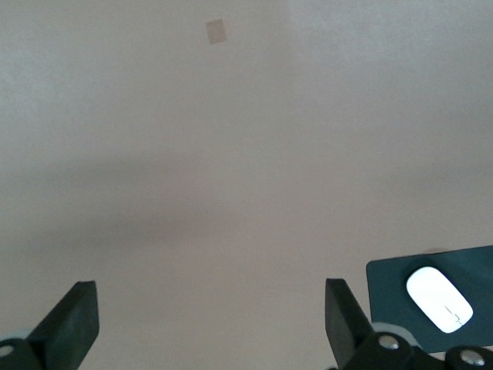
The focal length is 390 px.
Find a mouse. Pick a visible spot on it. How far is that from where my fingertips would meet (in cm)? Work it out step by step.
Where the fingertips would meet: pixel (213, 287), depth: about 16.4 cm
Mouse: pixel (431, 291), depth: about 55.2 cm
Forward = object depth - fingertip depth = 55.2 - 16.4 = 38.8 cm
Right of the fingertips: about 29.1 cm
Down from the fingertips: about 15.5 cm
Distance = sqrt(forward^2 + right^2 + down^2) = sqrt(38.8^2 + 29.1^2 + 15.5^2) = 50.9 cm
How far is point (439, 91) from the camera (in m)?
0.530
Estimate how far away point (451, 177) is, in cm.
54.7
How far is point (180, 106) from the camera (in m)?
0.536
